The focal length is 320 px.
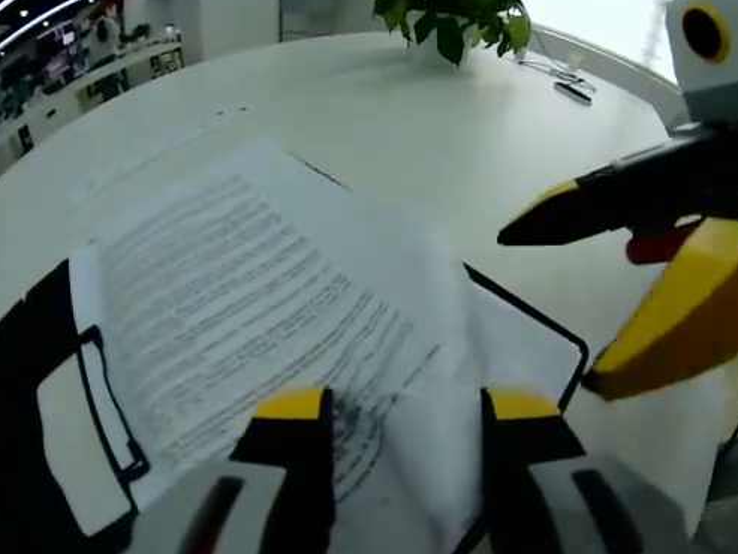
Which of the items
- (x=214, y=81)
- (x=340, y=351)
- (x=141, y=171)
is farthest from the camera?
(x=214, y=81)

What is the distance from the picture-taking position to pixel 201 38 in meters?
1.666

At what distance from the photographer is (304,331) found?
0.485 feet

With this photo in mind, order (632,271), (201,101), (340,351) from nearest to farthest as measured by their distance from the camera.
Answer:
(340,351), (632,271), (201,101)

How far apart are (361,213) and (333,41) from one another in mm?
936

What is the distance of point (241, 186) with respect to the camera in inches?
9.00

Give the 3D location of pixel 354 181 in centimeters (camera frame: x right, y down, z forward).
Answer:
(-1.3, -7.6, 24.8)

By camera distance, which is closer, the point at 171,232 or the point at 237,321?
the point at 237,321

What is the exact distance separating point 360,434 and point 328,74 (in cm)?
57.1

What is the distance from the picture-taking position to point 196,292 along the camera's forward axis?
0.161 metres

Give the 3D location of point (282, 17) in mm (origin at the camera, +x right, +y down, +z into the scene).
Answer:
(-1056, -2747, 2472)

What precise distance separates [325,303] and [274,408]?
72 mm

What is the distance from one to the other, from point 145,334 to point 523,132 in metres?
0.441

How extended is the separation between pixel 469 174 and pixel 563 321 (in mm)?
159

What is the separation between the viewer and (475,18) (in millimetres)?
417

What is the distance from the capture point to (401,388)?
0.411 ft

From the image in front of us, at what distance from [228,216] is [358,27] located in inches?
114.20

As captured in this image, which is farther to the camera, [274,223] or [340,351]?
[274,223]

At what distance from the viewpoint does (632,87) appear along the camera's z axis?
118.9 cm

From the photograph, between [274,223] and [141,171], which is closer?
[274,223]

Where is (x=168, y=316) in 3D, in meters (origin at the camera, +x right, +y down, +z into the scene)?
(-0.111, 0.024, 0.149)

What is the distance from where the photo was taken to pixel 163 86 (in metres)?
0.526

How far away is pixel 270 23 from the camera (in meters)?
1.986
